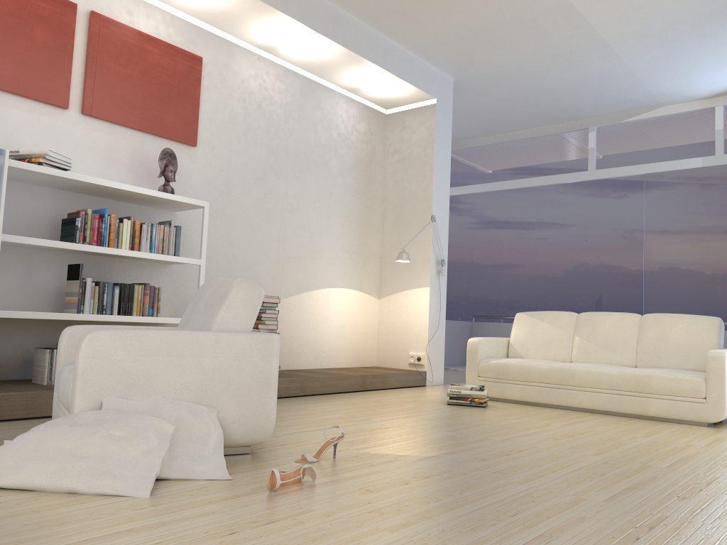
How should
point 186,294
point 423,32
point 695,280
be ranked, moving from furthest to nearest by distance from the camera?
point 695,280
point 423,32
point 186,294

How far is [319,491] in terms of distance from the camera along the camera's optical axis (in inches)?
94.5

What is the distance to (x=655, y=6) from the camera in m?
5.62

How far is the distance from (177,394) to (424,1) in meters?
4.42

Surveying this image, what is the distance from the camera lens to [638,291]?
43.9 ft

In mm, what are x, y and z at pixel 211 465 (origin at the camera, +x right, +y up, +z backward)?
(-620, -789, -2576)

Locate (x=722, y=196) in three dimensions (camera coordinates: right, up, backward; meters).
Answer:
(4.30, 0.91, -7.54)

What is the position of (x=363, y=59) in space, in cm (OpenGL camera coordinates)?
(0, 209, -618)

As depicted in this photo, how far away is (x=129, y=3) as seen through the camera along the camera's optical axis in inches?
197

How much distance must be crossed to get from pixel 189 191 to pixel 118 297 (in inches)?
51.5

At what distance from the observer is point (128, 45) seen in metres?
4.95

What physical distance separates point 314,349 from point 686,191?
5017 millimetres

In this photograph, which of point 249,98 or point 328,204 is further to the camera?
point 328,204

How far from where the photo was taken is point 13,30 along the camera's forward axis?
4293 mm

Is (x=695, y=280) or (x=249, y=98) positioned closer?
(x=249, y=98)

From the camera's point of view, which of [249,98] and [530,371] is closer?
[530,371]

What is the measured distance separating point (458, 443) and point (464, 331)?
281 inches

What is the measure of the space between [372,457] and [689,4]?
4989 millimetres

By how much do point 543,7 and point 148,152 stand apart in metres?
3.72

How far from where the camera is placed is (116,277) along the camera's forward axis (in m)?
4.87

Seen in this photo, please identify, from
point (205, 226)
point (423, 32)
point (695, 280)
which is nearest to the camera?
point (205, 226)

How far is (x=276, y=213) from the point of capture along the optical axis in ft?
20.3

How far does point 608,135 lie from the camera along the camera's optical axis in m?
9.01
